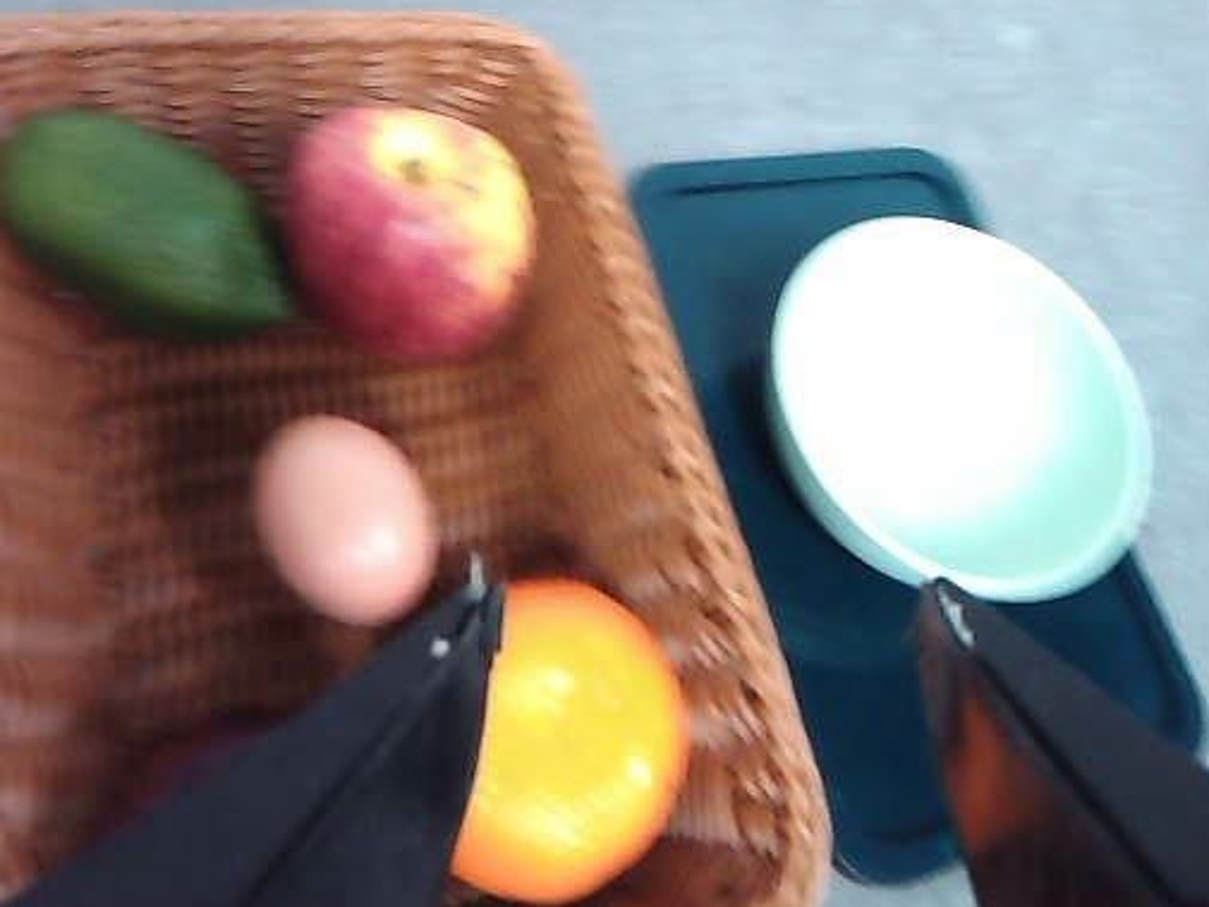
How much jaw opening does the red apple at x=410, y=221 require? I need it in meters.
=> That'd be about 0.070 meters.
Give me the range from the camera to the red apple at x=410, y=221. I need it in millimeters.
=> Roughly 306 millimeters from the viewpoint.
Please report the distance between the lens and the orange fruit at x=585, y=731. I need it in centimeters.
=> 27.3 centimeters from the camera.
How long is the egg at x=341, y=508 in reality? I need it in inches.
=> 2.4 inches.
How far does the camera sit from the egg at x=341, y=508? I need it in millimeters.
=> About 295 millimeters.
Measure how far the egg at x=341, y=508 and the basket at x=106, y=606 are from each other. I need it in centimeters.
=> Roughly 7.2 centimeters in a straight line.
